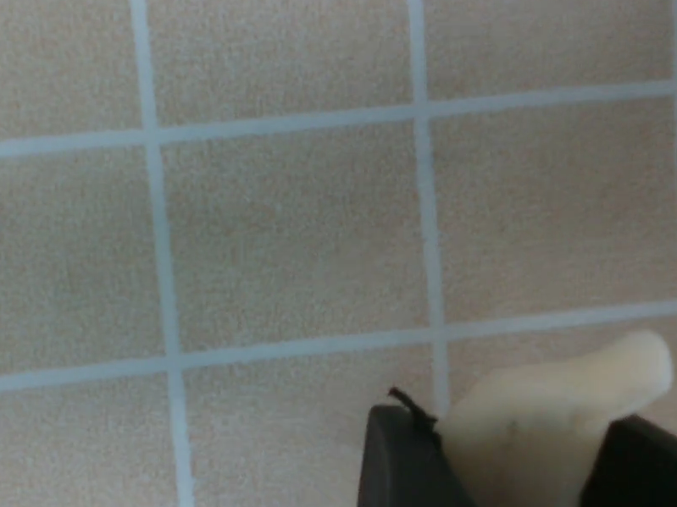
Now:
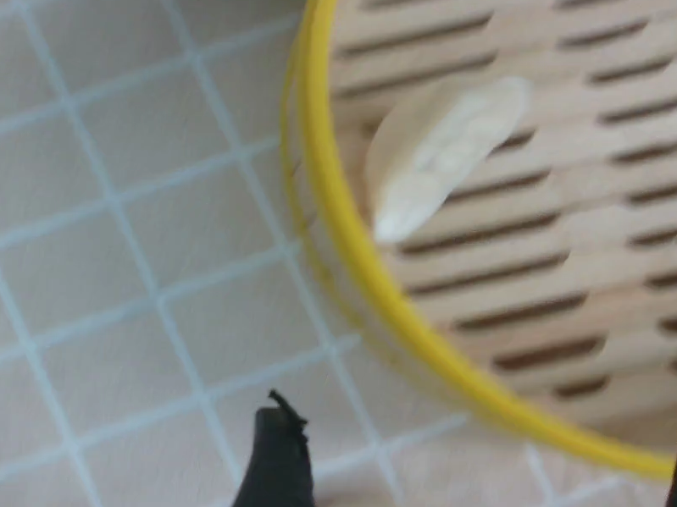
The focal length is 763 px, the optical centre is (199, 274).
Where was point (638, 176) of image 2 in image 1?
out of view
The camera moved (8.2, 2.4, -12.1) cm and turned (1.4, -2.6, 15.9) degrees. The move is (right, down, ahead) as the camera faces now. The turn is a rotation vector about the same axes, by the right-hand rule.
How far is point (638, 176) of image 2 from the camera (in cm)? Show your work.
Match in image 1: out of view, so can't triangulate
Depth ≈ 21.7 cm
